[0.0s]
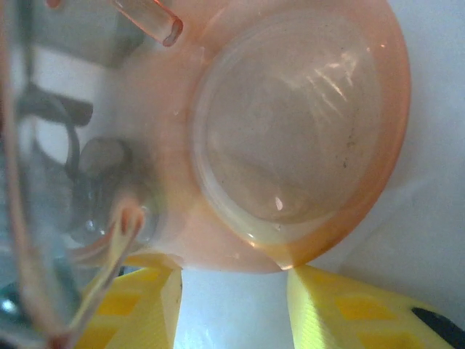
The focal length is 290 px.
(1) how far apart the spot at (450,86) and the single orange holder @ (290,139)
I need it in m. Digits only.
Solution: 0.047
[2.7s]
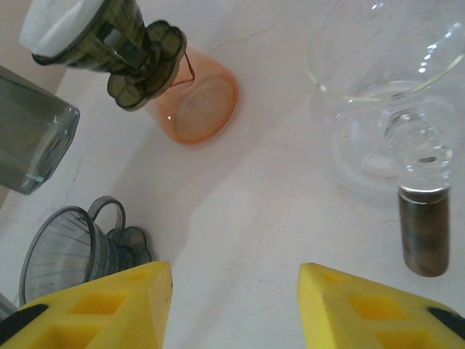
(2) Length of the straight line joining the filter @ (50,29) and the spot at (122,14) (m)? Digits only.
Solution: 0.050
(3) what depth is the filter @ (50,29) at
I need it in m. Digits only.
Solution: 0.197
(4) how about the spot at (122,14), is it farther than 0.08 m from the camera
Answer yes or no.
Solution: Yes
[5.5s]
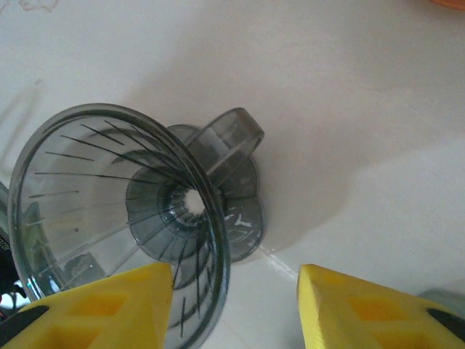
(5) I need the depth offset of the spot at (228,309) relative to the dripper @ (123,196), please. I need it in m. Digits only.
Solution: 0.028
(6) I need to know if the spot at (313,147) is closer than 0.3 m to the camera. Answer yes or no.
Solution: Yes
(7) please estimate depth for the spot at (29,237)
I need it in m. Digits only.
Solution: 0.127
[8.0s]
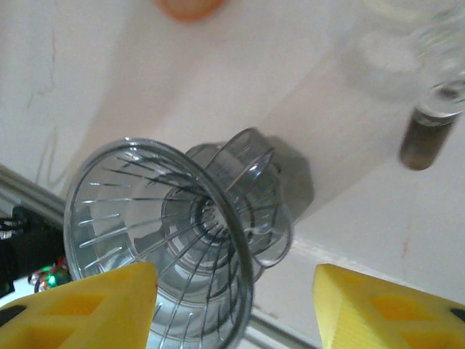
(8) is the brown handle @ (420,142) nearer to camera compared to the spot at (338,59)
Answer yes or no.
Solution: Yes
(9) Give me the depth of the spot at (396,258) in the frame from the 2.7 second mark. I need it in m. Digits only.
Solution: 0.198
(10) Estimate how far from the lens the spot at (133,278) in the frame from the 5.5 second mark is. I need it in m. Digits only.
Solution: 0.078
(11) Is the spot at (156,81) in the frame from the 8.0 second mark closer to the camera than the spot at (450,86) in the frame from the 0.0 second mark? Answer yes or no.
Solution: No
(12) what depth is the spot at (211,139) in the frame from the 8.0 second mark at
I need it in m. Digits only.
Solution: 0.298
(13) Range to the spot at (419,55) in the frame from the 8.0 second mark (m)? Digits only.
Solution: 0.211
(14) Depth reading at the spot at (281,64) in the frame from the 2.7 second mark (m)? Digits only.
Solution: 0.311
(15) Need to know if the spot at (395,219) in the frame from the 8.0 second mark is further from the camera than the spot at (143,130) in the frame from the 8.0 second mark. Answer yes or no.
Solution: No
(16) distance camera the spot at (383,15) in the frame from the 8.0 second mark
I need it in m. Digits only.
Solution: 0.218
